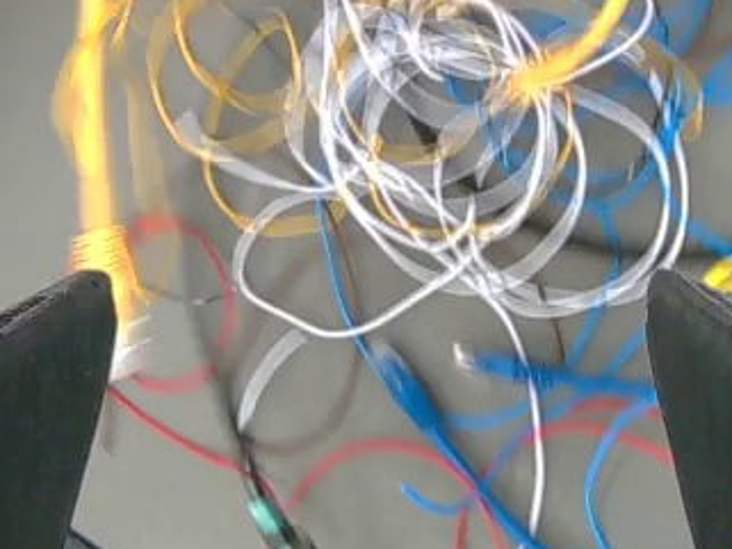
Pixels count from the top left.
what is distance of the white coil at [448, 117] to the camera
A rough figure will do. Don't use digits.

Forty-two centimetres

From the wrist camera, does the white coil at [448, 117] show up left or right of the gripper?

Right

